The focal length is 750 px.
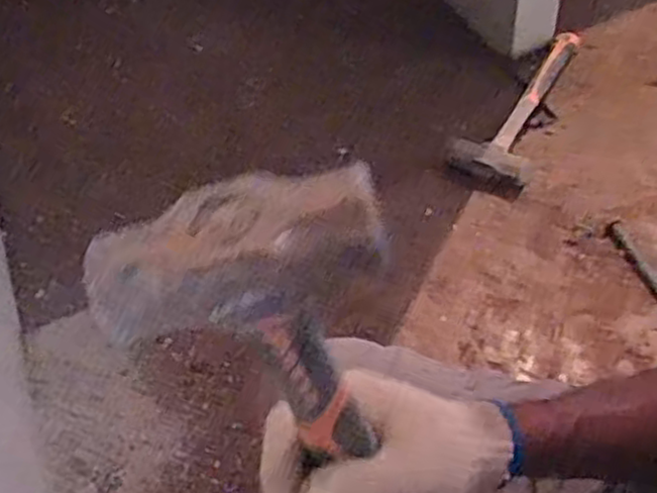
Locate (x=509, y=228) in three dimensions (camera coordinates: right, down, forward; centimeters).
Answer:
(27.0, -2.6, 111.0)

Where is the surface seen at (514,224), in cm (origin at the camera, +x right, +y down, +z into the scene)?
(27.9, -3.3, 111.3)

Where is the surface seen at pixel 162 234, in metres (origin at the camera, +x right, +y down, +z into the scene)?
(-0.058, -0.004, 0.264)

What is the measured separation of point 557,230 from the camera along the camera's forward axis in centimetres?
109.6

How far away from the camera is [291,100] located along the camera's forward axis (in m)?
1.34

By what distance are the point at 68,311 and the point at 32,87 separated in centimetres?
59.9

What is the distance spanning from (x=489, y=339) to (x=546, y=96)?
0.46 metres

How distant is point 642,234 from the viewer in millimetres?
1072

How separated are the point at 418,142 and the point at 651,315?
1.617 feet

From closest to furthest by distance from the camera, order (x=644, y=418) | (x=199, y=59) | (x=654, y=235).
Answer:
(x=644, y=418) < (x=654, y=235) < (x=199, y=59)

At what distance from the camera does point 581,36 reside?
129.3cm

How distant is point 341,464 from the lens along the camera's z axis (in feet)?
1.22

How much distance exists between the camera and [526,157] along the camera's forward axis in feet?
3.81

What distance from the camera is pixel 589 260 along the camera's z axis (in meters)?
1.06

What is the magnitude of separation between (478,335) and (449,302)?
64 millimetres

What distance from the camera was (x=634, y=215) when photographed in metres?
1.10

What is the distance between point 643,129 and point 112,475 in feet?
3.10

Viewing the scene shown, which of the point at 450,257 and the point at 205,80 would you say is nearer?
the point at 450,257

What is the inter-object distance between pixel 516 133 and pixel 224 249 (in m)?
1.01

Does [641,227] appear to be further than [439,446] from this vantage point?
Yes

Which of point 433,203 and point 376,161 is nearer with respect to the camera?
point 433,203

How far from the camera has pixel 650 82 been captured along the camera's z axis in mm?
1249

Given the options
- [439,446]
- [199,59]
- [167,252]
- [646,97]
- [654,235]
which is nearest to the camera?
[167,252]
